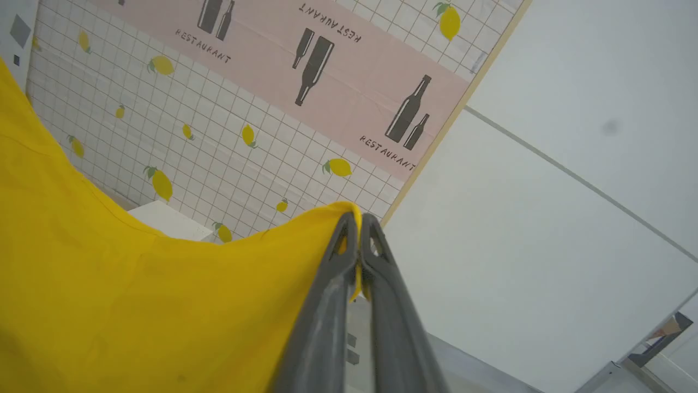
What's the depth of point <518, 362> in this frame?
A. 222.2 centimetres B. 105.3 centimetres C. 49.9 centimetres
B

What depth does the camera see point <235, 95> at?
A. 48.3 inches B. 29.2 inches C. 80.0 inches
B

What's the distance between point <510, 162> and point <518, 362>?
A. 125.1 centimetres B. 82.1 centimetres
B

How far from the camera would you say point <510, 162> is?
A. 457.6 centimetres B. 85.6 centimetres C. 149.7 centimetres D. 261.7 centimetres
B

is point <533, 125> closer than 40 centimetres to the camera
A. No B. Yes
A

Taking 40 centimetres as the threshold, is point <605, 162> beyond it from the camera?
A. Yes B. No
A

